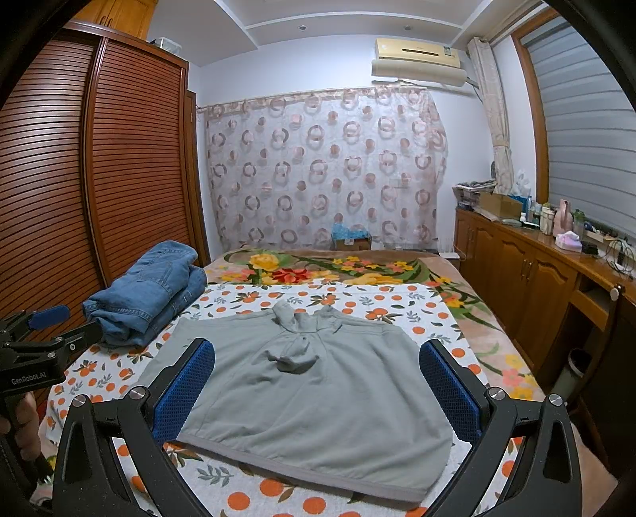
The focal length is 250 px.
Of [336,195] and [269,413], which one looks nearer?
[269,413]

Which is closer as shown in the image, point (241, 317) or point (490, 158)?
point (241, 317)

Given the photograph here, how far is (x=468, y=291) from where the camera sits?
99.8 cm

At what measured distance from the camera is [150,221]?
1003 mm

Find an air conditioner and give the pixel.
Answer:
(417, 60)

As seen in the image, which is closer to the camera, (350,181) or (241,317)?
(241,317)

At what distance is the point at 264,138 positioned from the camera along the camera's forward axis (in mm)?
1949

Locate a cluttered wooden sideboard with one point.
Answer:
[529,275]

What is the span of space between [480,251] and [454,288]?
2.848 feet

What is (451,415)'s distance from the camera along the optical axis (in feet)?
0.23

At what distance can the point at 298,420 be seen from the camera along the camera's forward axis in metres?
0.22

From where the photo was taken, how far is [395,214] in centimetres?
204.7

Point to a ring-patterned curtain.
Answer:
(322, 167)

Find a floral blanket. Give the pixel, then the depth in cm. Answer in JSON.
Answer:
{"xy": [326, 271], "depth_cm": 133.7}

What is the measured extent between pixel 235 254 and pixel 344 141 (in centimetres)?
131.5

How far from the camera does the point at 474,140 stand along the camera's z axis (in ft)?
5.54

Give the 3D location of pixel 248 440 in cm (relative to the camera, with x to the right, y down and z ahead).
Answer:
(-6.8, 17.0, 20.2)

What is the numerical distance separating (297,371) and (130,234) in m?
1.05

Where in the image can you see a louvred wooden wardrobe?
(99,179)

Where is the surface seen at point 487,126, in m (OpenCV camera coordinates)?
(1.610, -1.371, 1.603)

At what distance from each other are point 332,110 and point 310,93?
26.4cm

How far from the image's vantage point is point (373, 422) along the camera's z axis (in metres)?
0.21
